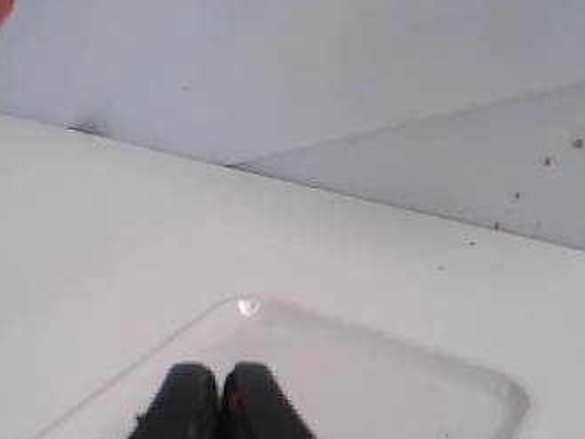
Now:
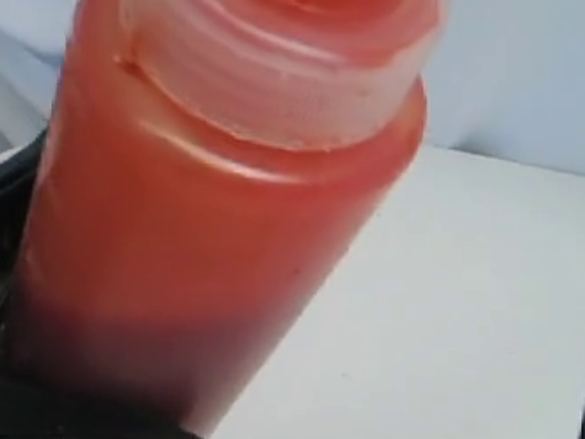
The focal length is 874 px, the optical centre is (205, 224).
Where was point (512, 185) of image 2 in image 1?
[109, 161]
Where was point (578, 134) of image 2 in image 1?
[157, 125]
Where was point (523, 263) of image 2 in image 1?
[110, 209]
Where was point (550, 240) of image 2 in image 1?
[131, 196]
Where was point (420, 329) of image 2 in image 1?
[31, 248]
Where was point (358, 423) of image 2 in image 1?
out of view
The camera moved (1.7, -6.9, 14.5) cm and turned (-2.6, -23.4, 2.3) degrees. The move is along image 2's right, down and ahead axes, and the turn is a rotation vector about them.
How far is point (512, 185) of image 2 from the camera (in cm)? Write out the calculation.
Match in image 1: (109, 161)
Lens distortion: small
Corrected for the turn = (109, 161) rotated by (2.6, 23.4, -2.3) degrees = (471, 114)
Shift in y = 114 − 185 = -71 px
Pixels from centre = 114 − 224 = -110 px
Depth = (focal length × move down − pixels from centre × move ahead) ÷ shift = (874 × (-6.9) − (-110) × 14.5) ÷ (-71) = (-6030.6 − (-1595)) ÷ (-71) = -4435.6 ÷ (-71) = 62.5 cm
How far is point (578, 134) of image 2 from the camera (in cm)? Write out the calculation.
Match in image 1: (157, 125)
Lens distortion: small
Corrected for the turn = (157, 125) rotated by (2.6, 23.4, -2.3) degrees = (523, 71)
Shift in y = 71 − 134 = -63 px
Pixels from centre = 71 − 224 = -153 px
Depth = (focal length × move down − pixels from centre × move ahead) ÷ shift = (874 × (-6.9) − (-153) × 14.5) ÷ (-63) = (-6030.6 − (-2218.5)) ÷ (-63) = -3812.1 ÷ (-63) = 60.5 cm
